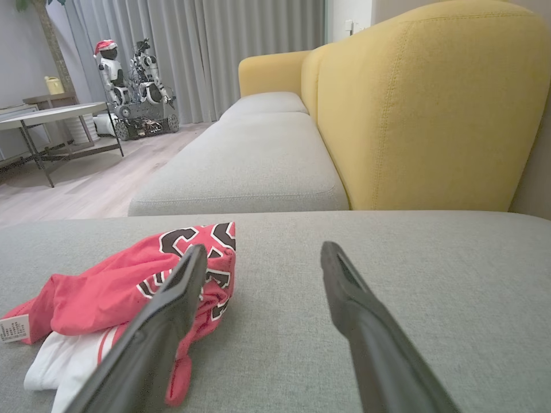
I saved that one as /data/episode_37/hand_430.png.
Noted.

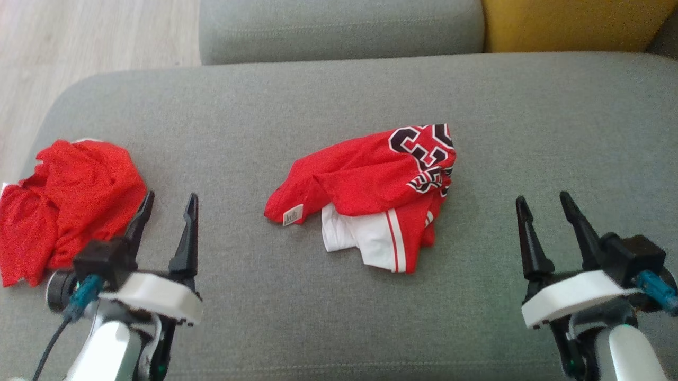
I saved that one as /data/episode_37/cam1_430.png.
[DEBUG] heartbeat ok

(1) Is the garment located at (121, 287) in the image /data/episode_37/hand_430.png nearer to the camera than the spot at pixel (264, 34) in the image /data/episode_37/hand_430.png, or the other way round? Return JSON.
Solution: {"estimate": "garment located at (121, 287) in the image /data/episode_37/hand_430.png"}
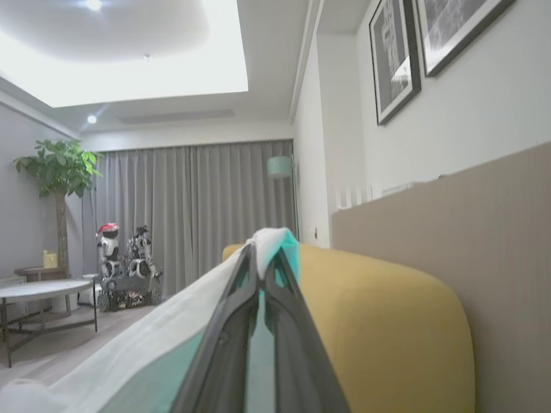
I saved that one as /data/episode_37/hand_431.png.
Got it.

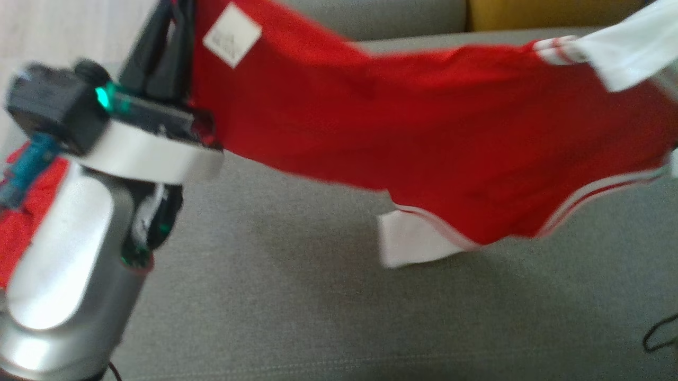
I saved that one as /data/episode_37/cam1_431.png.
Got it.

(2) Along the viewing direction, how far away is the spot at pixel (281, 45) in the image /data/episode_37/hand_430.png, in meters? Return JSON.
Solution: {"estimate_m": 3.42}
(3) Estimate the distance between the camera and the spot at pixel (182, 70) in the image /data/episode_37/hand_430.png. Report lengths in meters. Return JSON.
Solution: {"estimate_m": 3.56}
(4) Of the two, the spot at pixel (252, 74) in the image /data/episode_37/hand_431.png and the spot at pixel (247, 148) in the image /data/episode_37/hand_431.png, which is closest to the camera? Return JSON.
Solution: {"estimate": "spot at pixel (252, 74) in the image /data/episode_37/hand_431.png"}
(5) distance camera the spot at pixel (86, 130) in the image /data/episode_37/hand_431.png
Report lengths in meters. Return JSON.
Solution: {"estimate_m": 3.94}
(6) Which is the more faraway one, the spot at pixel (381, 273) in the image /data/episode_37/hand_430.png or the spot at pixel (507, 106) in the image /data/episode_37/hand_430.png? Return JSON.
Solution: {"estimate": "spot at pixel (507, 106) in the image /data/episode_37/hand_430.png"}
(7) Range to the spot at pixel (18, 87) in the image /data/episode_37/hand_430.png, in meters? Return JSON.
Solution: {"estimate_m": 2.59}
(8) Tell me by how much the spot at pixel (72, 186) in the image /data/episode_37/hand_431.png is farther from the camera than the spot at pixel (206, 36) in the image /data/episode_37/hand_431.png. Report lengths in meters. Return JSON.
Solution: {"estimate_m": 0.79}
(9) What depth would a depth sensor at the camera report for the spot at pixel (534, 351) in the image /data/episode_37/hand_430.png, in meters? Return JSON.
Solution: {"estimate_m": 0.23}
